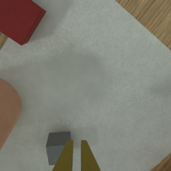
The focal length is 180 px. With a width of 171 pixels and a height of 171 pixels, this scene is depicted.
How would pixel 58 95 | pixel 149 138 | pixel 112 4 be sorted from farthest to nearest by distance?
pixel 149 138 → pixel 58 95 → pixel 112 4

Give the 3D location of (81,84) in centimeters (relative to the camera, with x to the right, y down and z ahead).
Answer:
(-0.5, -0.1, 19.6)

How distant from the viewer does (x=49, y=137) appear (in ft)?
0.674

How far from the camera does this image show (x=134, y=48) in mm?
185

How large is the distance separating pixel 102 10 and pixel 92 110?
10.6cm

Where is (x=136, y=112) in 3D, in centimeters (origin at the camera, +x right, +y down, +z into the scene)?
(5.8, 3.0, 21.0)

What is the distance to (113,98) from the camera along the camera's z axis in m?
0.203

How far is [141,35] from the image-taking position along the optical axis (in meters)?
0.182

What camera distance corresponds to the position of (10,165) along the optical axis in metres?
0.228

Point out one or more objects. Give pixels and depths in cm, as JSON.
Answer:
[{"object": "block", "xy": [16, 19], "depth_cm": 15.0}, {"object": "cube", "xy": [56, 145], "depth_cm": 19.1}]

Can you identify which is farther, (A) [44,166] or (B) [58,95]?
(A) [44,166]

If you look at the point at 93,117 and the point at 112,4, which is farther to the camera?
the point at 93,117

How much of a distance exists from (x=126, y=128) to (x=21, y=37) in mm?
153

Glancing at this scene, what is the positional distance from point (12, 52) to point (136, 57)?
126 mm

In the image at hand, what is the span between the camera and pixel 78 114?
0.208 metres

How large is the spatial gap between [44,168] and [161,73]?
7.19 inches

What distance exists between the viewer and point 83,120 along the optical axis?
0.211 m

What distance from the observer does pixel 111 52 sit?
186 mm
